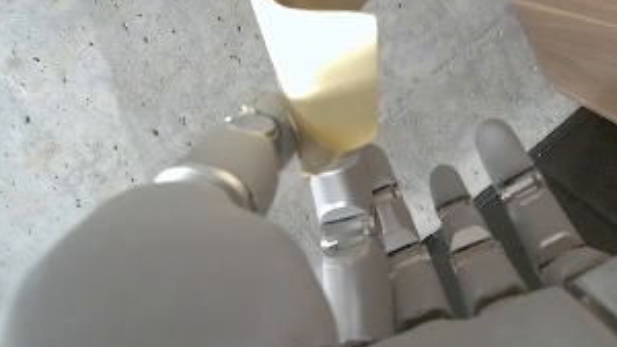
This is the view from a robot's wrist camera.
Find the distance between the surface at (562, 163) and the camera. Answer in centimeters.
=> Roughly 70.0 cm from the viewpoint.
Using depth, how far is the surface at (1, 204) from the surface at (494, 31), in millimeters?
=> Looks like 886 mm.
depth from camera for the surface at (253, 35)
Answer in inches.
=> About 30.1 in from the camera.
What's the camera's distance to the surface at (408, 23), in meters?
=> I'd estimate 0.760 m.
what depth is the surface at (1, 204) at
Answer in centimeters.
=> 85.1 cm, roughly.
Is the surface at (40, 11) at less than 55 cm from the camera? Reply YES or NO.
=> NO
